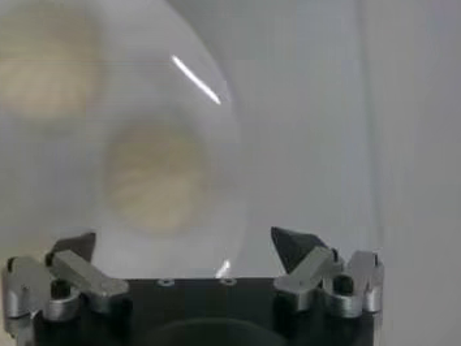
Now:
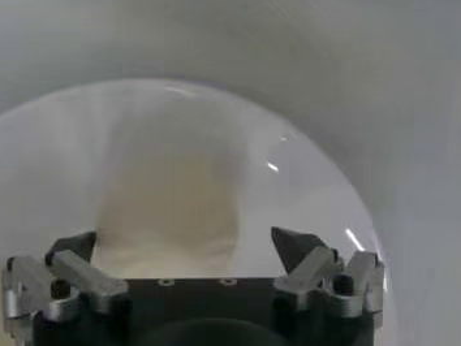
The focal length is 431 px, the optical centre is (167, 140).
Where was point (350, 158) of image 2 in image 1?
[184, 17]
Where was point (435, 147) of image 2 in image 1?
[246, 9]
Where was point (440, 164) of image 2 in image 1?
[252, 22]
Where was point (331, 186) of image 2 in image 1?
[170, 27]
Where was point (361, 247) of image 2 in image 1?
[202, 73]
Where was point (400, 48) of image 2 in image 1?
out of view
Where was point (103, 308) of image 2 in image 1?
on the gripper
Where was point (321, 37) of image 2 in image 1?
out of view
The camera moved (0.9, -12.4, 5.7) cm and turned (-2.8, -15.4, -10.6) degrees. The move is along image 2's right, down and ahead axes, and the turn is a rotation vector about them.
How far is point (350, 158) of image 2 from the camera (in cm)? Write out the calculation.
In image 1: (184, 17)
Lens distortion: small
Corrected for the turn = (184, 17) rotated by (2.8, 15.4, 10.6) degrees = (332, 3)
Parallax in y = 3 - 158 = -155 px
Pixels from centre = 3 - 140 = -137 px
Depth = (focal length · move down - pixels from centre · move ahead) / parallax = (431 · (-12.4) - (-137) · 5.7) / (-155) = (-5344.4 - (-780.9)) / (-155) = -4563.5 / (-155) = 29.4 cm
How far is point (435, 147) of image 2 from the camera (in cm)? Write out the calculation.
In image 1: (246, 9)
Lens distortion: small
Corrected for the turn = (246, 9) rotated by (2.8, 15.4, 10.6) degrees = (406, 1)
Parallax in y = 1 - 147 = -146 px
Pixels from centre = 1 - 140 = -139 px
Depth = (focal length · move down - pixels from centre · move ahead) / parallax = (431 · (-12.4) - (-139) · 5.7) / (-146) = (-5344.4 - (-792.3)) / (-146) = -4552.1 / (-146) = 31.2 cm
